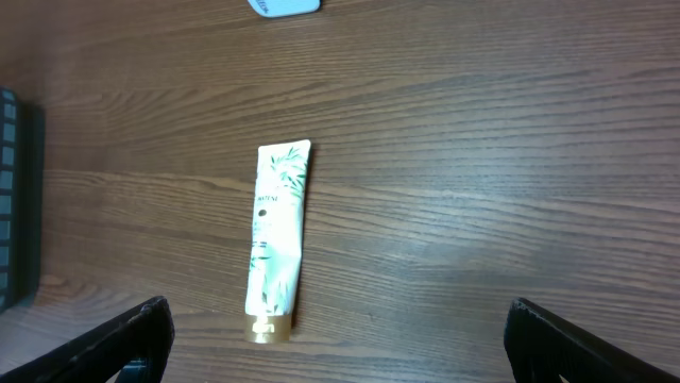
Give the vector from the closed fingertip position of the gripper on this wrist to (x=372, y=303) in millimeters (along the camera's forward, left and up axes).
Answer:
(259, -37, -82)

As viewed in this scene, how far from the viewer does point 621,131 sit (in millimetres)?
301

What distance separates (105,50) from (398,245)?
54.7 centimetres

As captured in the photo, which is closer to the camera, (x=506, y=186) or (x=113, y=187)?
(x=506, y=186)

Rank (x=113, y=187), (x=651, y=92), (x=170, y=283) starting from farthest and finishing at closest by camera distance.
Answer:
(x=113, y=187) > (x=170, y=283) > (x=651, y=92)

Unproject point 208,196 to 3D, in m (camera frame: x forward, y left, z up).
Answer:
(0.438, 0.163, -0.008)

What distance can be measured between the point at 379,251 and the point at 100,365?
1.003ft

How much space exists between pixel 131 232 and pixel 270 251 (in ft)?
0.794

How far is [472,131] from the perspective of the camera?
342 mm

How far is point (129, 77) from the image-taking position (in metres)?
0.516

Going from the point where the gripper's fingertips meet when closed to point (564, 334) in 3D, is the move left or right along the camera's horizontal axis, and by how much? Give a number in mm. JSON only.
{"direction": "right", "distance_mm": 48}

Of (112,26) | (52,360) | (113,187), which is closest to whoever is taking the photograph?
(52,360)

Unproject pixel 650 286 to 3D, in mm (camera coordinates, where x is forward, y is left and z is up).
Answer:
(280, -257, -79)

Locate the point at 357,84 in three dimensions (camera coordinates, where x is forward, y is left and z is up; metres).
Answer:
(0.391, -0.024, 0.119)

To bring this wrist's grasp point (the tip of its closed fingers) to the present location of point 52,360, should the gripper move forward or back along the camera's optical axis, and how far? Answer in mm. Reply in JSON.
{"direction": "back", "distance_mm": 34}

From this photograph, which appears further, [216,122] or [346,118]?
[216,122]

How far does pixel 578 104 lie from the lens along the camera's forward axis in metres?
0.314

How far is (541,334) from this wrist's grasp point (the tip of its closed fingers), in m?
0.050

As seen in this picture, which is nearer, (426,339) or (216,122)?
(426,339)

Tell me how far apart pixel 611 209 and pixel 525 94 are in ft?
0.418

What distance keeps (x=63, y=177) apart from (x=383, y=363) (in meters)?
0.549

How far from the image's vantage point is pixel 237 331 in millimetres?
400

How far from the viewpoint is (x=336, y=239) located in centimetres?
37.5

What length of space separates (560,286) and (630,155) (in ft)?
0.422

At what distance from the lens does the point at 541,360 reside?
79 mm

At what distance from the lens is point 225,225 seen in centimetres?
42.5

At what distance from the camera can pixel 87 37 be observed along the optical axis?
562 mm
